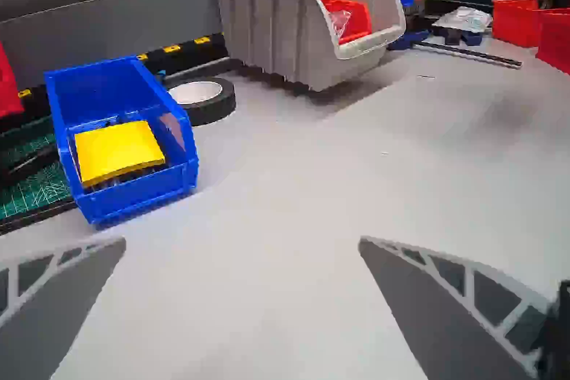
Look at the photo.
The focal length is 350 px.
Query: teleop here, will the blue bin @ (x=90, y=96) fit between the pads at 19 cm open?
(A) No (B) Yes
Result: (B) Yes
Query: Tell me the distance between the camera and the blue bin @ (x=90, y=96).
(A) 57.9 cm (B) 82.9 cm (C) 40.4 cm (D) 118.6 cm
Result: (C) 40.4 cm
